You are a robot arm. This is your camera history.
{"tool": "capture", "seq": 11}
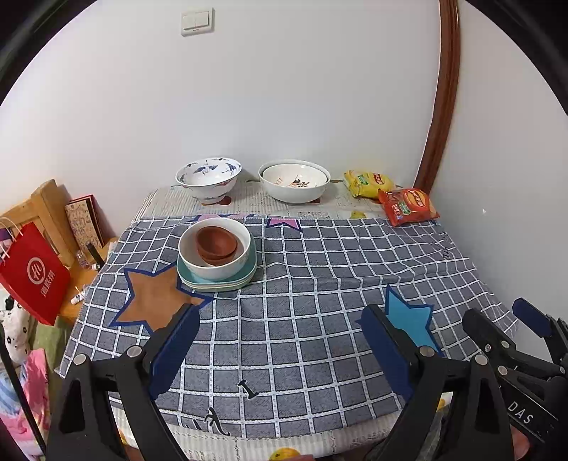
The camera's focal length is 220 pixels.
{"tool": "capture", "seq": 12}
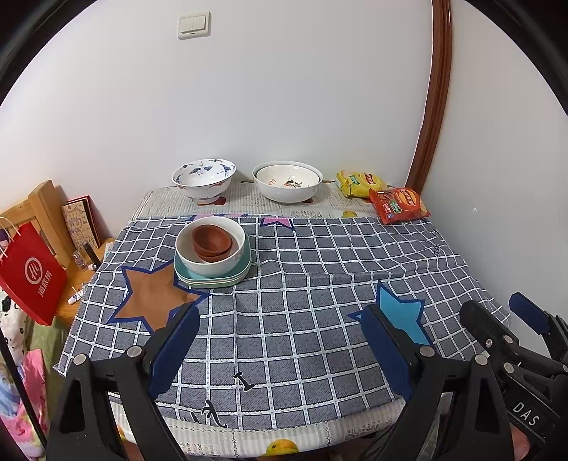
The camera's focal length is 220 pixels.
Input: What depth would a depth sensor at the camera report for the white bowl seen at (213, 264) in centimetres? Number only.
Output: 32.2
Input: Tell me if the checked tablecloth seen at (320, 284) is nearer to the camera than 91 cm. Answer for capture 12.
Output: Yes
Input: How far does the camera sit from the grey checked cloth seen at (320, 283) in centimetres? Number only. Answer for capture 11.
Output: 36.4
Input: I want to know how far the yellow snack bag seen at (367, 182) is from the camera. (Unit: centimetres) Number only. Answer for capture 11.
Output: 59.9
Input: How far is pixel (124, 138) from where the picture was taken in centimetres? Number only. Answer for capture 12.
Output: 50.1
